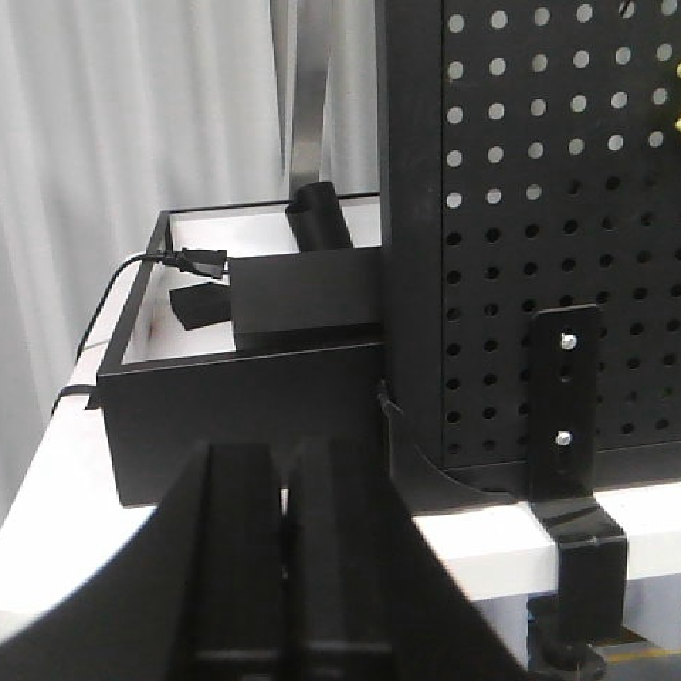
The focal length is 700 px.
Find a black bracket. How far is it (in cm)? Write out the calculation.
Position in the image: (582, 616)
Edge pixels: (556, 309), (590, 641)
Span in pixels = √((590 − 556)² + (641 − 309)²) = 334 px
Actual span ≈ 14.7 cm
Distance = focal length × actual span / span in pixels = 700 × 14.7 / 334 = 30.8 cm
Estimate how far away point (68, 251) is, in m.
1.000
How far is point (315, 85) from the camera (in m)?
0.655
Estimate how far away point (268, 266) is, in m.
0.346
